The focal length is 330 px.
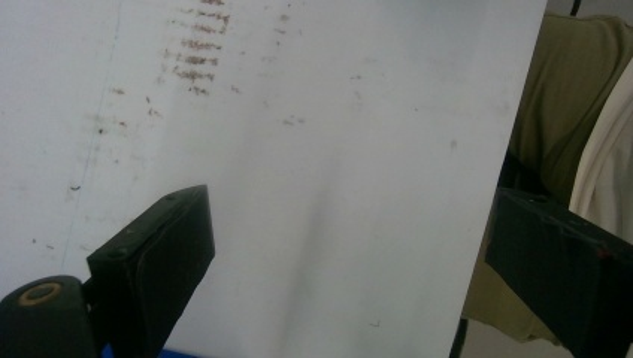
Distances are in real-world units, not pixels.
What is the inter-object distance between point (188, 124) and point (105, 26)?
9.3 cm

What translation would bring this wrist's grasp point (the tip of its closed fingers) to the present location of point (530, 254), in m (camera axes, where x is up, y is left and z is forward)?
(-0.011, -0.042, -0.036)

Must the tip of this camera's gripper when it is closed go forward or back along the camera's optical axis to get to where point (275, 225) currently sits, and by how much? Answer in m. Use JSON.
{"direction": "forward", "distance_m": 0.129}

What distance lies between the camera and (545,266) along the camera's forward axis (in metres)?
0.07

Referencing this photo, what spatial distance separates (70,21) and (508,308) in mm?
494

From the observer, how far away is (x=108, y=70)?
23.6 centimetres

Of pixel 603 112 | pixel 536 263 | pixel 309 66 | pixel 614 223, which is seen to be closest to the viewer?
pixel 536 263

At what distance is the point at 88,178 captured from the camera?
0.24m

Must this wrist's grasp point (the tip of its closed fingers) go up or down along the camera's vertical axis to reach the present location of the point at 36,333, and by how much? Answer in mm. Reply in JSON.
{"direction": "down", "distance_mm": 17}

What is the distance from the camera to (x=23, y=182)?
9.41 inches

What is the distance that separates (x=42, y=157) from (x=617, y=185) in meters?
0.53

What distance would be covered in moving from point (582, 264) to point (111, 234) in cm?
27.4

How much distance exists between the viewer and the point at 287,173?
9.50 inches

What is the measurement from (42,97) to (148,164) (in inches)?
3.60

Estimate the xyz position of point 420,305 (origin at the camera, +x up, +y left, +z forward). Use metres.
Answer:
(-0.095, -0.078, 0.245)

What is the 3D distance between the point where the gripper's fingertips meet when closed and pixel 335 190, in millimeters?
129

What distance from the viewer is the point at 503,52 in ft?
0.79

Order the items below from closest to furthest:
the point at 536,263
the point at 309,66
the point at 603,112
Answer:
the point at 536,263
the point at 309,66
the point at 603,112

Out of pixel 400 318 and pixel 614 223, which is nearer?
pixel 400 318

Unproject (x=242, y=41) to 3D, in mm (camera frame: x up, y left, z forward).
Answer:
(102, 55, 237)

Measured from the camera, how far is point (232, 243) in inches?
9.56

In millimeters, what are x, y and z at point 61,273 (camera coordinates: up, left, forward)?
(-71, 192, 242)

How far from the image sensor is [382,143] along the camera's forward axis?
0.24m

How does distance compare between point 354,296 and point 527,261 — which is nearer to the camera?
point 527,261

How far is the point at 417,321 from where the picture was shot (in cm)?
24.6

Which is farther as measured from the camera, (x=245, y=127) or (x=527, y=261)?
(x=245, y=127)

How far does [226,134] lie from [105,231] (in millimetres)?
117
